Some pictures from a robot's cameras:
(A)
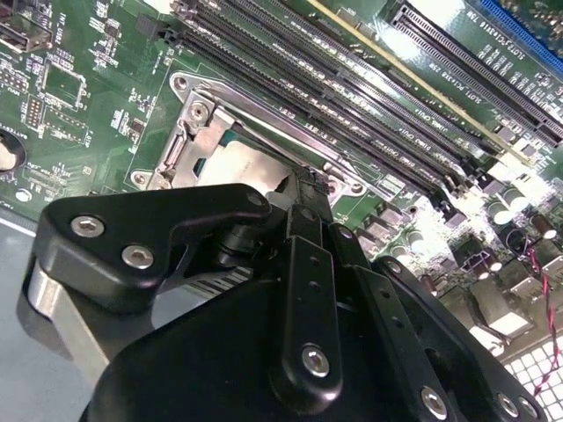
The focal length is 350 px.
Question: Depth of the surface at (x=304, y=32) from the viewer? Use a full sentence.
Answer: The surface at (x=304, y=32) is at a depth of 13.2 cm.

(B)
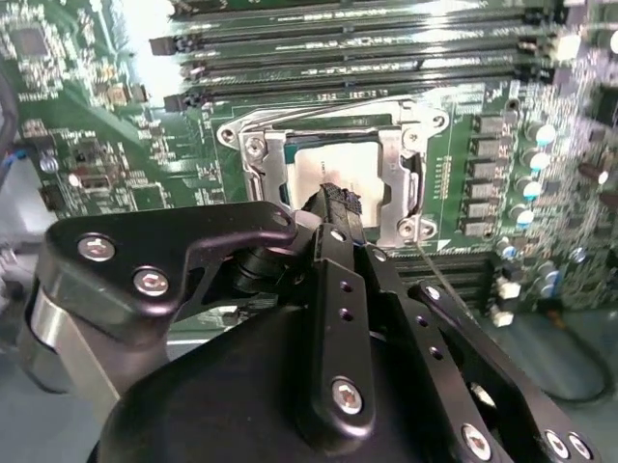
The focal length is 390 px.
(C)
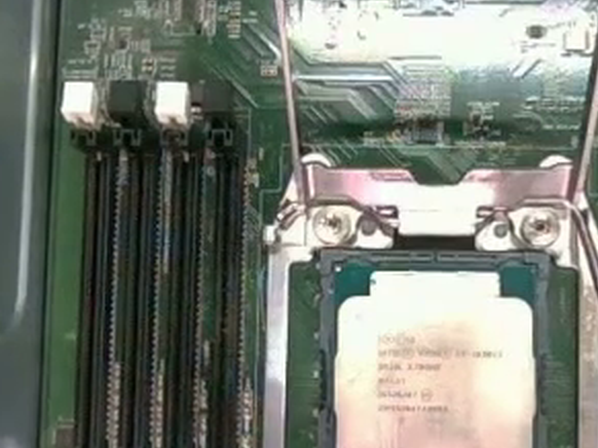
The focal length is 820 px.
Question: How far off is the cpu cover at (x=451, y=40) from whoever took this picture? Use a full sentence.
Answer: The distance from the camera to the cpu cover at (x=451, y=40) is 19.1 cm.

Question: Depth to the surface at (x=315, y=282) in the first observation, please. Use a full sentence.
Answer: The surface at (x=315, y=282) in the first observation appears at a camera distance of 8.4 cm.

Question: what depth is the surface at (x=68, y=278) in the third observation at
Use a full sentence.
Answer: Measured from the camera, the surface at (x=68, y=278) in the third observation is 19.4 cm away.

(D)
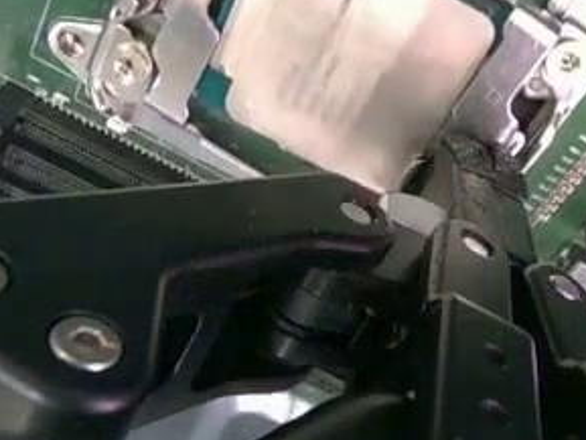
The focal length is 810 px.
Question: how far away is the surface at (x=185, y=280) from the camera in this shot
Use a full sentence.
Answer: The range from the camera to the surface at (x=185, y=280) is 8.8 cm.

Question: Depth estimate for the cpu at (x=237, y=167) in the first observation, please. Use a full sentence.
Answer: The cpu at (x=237, y=167) in the first observation has a depth from the camera of 16.1 cm.

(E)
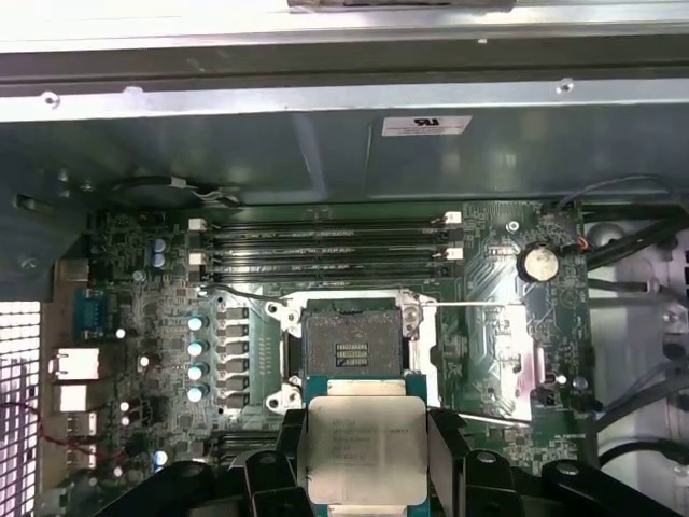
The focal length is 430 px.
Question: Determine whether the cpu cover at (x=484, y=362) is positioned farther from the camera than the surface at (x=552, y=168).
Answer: yes

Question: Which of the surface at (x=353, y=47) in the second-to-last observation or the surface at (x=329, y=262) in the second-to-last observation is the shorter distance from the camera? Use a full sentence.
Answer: In the depth comparison of the surface at (x=353, y=47) in the second-to-last observation and the surface at (x=329, y=262) in the second-to-last observation, the closer one is the surface at (x=329, y=262) in the second-to-last observation.

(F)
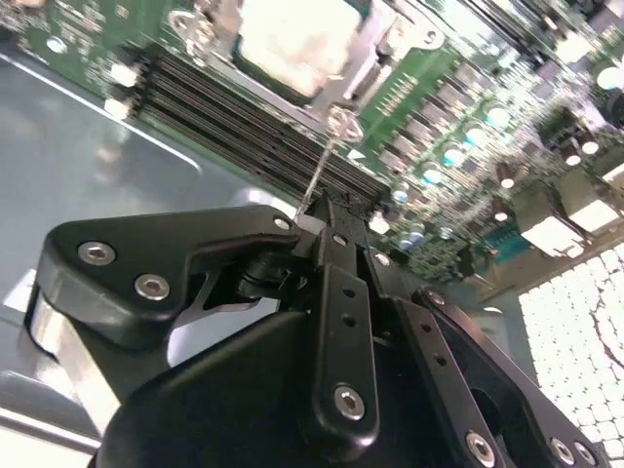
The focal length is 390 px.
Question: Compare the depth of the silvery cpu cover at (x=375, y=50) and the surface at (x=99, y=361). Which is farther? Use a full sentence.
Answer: Comparing the surface at (x=99, y=361) and the silvery cpu cover at (x=375, y=50), the more distant object is the silvery cpu cover at (x=375, y=50).

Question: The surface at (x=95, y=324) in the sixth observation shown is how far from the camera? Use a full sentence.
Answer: The camera sees the surface at (x=95, y=324) in the sixth observation shown at a depth of 6.7 cm.

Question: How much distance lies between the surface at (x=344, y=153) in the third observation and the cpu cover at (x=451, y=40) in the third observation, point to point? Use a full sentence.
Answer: As the crow flies, the surface at (x=344, y=153) in the third observation to the cpu cover at (x=451, y=40) in the third observation is 3.6 cm.

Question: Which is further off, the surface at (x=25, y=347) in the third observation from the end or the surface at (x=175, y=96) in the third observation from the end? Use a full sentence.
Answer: When the surface at (x=25, y=347) in the third observation from the end and the surface at (x=175, y=96) in the third observation from the end are compared by camera distance, the farther is the surface at (x=175, y=96) in the third observation from the end.

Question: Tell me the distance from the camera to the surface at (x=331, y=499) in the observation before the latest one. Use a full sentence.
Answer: Measured from the camera, the surface at (x=331, y=499) in the observation before the latest one is 15.1 cm away.

